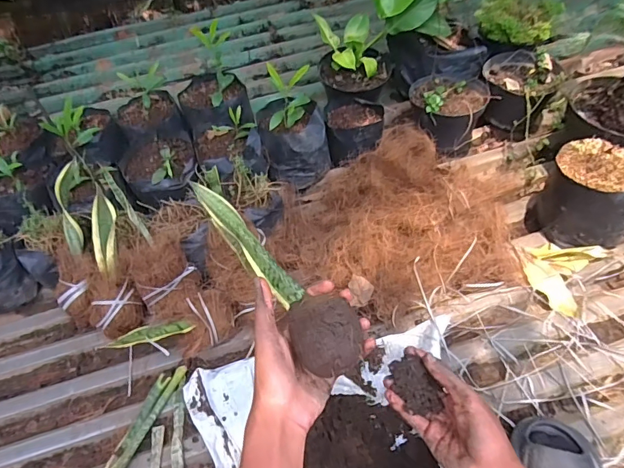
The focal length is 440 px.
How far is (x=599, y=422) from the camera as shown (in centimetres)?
68.2

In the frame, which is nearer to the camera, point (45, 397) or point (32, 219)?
point (45, 397)

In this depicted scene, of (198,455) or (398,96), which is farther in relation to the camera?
(398,96)

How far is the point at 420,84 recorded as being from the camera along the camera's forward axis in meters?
1.04

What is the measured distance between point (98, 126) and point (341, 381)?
745 mm

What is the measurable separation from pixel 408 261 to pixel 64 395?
64.6cm

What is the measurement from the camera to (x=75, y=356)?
79.0 cm

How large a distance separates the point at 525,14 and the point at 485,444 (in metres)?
1.03

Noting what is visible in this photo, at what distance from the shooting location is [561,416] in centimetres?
70.9

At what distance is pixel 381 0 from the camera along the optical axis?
96.3cm

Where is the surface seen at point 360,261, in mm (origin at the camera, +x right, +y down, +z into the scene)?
(89, 50, 810)

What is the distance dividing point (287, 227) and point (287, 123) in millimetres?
251

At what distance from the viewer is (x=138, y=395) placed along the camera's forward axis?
756mm

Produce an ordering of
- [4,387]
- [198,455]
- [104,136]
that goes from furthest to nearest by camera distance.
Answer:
[104,136] → [4,387] → [198,455]

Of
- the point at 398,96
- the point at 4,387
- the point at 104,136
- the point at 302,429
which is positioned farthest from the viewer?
the point at 398,96

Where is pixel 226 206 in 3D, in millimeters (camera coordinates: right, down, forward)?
(-98, -32, 499)

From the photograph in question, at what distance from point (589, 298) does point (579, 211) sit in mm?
156

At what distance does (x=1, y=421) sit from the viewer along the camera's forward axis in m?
0.73

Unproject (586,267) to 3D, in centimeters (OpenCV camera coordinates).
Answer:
(50.6, 6.2, 83.8)

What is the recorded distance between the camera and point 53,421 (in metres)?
0.74

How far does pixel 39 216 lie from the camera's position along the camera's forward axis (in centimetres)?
83.7

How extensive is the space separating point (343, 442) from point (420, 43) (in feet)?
3.13

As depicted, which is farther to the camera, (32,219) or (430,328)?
(32,219)
